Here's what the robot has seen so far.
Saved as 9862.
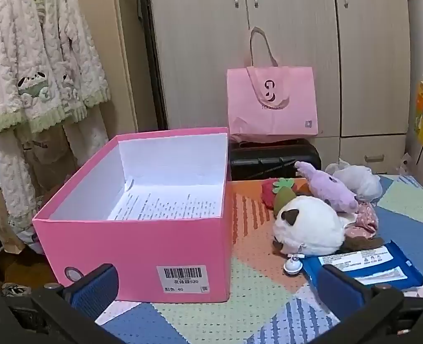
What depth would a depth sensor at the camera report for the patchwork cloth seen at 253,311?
0.297 m

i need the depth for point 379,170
1.287 m

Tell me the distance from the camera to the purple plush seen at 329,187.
0.388 m

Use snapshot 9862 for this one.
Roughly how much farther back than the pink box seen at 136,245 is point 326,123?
0.924 m

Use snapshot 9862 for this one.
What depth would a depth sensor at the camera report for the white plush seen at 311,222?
0.336 m

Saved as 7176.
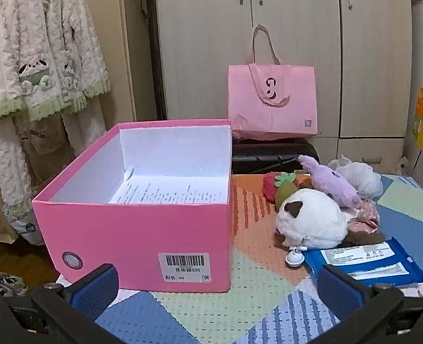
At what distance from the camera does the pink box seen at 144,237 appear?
0.284 m

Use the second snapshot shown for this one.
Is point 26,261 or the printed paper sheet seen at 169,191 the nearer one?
the printed paper sheet seen at 169,191

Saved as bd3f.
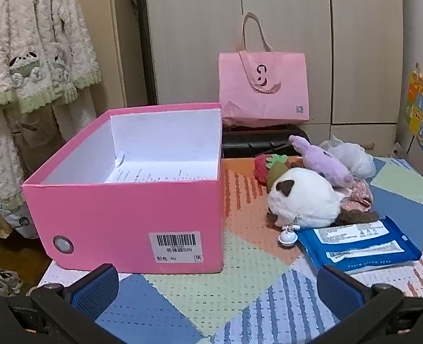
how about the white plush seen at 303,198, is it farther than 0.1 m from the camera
yes

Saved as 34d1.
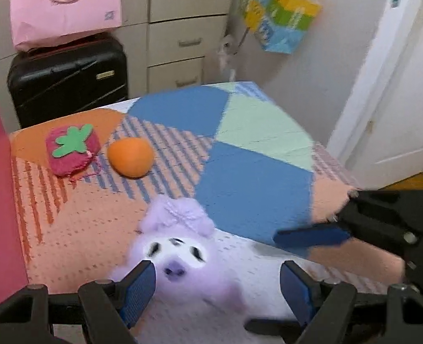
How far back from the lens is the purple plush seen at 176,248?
0.225 m

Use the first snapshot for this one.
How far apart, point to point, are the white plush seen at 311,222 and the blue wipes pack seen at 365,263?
0.082 m

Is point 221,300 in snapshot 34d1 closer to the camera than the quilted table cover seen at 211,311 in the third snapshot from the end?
yes

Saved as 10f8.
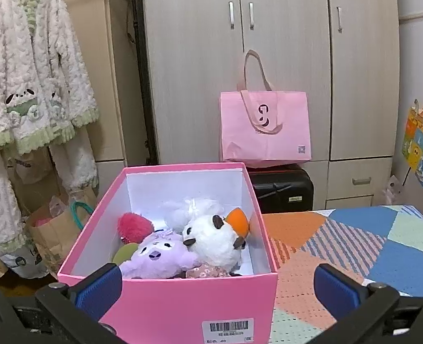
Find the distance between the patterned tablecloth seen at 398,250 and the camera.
0.428 m

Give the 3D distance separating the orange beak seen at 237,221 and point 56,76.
0.938 m

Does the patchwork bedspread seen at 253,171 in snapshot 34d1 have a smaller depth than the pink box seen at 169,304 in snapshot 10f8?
no

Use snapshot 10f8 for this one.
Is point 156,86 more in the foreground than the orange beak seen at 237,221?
no

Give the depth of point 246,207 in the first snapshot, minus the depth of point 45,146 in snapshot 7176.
-0.853 m

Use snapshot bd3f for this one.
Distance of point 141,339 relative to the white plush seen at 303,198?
0.223 m

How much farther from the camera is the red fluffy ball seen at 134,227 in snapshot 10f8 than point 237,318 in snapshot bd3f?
0.196 m

